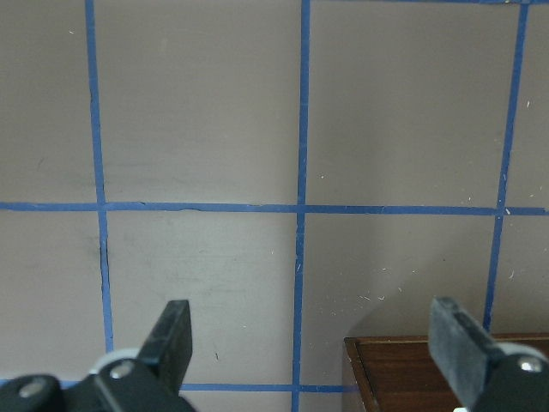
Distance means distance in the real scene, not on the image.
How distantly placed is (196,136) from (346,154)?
0.577 feet

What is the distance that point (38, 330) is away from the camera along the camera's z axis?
50.5cm

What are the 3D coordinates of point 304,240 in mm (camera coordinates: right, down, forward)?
(29, 43, 487)

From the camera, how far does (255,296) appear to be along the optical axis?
49.8 cm

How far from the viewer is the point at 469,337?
0.112 metres

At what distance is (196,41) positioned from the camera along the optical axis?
44.8 centimetres

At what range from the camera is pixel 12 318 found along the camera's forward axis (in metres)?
0.503

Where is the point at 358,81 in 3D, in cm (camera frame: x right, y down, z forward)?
(8.7, -14.1, 45.6)

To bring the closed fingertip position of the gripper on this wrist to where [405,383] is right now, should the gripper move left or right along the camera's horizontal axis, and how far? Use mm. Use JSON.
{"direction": "right", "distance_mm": 116}

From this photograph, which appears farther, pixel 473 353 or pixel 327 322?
pixel 327 322

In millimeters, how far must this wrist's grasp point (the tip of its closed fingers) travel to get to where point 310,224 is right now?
325

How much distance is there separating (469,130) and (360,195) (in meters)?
0.146

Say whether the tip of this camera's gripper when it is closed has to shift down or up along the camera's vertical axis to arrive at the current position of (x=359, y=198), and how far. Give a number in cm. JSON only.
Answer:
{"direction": "up", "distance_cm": 4.6}

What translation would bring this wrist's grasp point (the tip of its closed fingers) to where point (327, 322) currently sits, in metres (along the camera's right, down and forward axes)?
(0.046, 0.109, 0.345)

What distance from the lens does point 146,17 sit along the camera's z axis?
44.3 centimetres

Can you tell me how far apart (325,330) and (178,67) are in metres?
0.361

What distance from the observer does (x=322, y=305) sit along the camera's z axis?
1.641ft

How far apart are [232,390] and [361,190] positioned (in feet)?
1.003

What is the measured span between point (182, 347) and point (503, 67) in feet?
1.560

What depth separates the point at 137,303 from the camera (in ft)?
1.638

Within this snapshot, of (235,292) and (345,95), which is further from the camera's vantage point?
(235,292)

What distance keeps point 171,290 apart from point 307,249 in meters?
0.176

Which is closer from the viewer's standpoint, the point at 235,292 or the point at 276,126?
the point at 276,126

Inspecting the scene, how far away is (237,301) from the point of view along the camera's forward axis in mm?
499

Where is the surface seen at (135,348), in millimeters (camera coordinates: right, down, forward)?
(-186, 183, 509)
